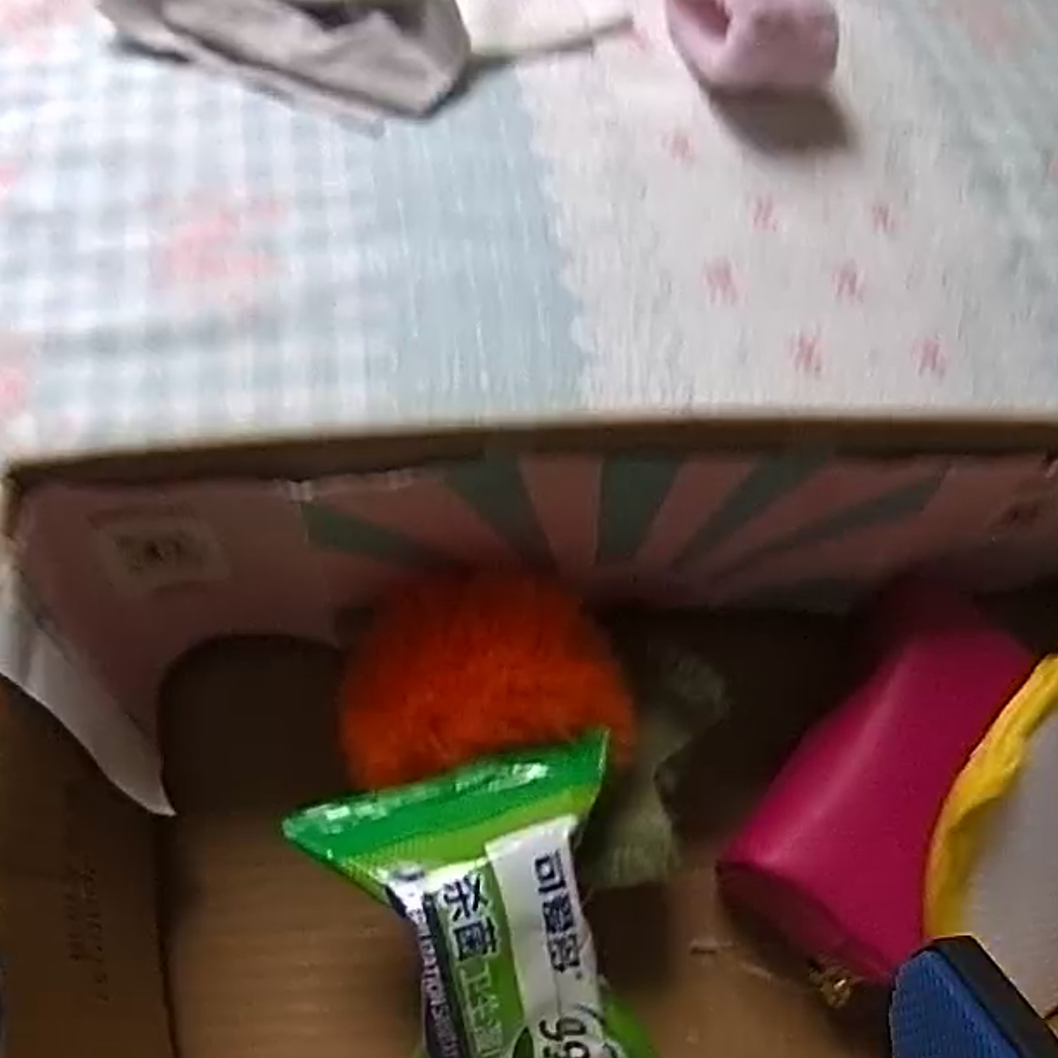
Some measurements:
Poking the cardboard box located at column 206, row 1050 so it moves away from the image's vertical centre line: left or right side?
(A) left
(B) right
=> B
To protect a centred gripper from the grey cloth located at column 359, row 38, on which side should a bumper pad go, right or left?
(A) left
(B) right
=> A
